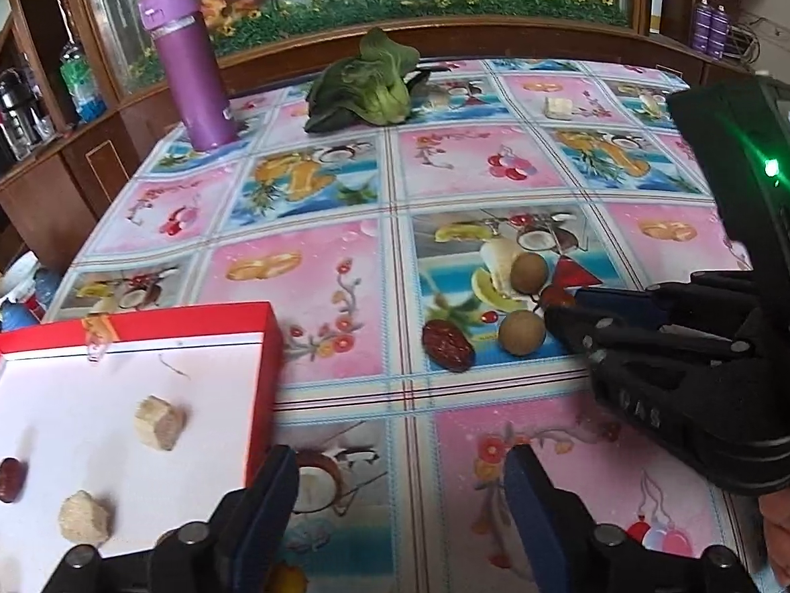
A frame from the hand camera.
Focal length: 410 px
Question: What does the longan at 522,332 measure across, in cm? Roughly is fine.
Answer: 2 centimetres

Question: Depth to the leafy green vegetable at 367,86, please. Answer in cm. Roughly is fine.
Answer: 34 centimetres

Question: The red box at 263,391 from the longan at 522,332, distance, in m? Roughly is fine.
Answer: 0.12 metres

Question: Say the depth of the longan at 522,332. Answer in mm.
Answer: 184 millimetres

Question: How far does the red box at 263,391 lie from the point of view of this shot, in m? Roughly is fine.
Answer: 0.18 metres

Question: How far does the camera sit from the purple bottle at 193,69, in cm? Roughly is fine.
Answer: 34 centimetres

